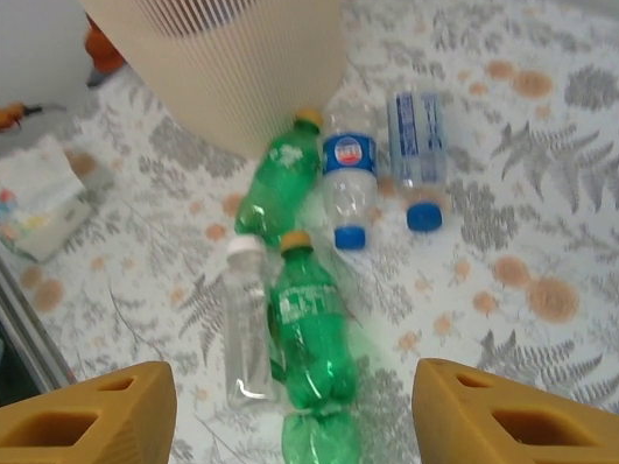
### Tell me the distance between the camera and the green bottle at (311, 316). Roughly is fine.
39 cm

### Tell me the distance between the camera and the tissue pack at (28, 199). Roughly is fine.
52 cm

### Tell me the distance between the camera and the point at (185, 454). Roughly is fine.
42 cm

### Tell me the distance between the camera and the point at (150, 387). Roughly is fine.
8 cm

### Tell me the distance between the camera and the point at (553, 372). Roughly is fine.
39 cm

